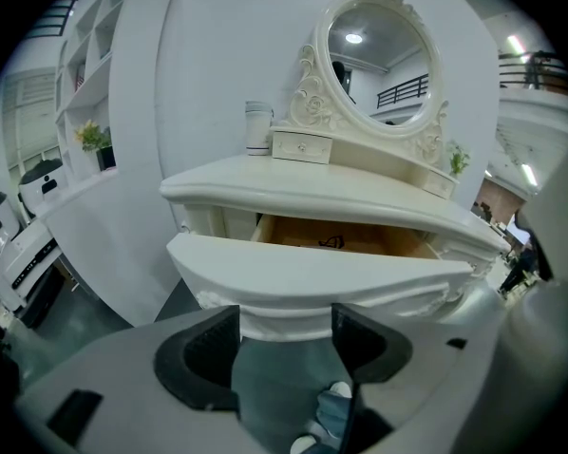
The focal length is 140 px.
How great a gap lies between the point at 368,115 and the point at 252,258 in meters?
0.65

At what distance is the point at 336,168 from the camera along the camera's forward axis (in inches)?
14.59

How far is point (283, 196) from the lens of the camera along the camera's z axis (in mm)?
157

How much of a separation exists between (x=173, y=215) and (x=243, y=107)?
699 millimetres

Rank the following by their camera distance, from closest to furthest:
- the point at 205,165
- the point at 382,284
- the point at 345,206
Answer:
1. the point at 382,284
2. the point at 345,206
3. the point at 205,165

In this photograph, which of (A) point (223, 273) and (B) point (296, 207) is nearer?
(A) point (223, 273)

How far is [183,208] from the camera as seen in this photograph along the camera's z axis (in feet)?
0.67

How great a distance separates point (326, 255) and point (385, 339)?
74 mm

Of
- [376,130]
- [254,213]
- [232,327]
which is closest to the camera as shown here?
[232,327]

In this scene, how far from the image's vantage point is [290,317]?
0.09m

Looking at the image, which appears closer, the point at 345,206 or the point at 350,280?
the point at 350,280

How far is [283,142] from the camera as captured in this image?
1.267ft

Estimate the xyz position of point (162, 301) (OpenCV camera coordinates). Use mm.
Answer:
(-763, 460, 669)

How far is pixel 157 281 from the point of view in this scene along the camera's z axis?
63.9cm

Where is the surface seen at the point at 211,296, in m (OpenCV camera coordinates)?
(-0.057, 0.054, 0.097)

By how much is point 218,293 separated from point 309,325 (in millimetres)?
73

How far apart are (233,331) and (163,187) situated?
0.703 feet

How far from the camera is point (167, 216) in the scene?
699mm

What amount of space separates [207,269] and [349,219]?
0.520 ft

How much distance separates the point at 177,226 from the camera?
77.9 centimetres

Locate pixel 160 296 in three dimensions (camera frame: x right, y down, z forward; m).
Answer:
(-0.760, 0.419, 0.652)

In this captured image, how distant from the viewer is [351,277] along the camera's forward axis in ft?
0.32

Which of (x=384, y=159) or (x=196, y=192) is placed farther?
(x=384, y=159)
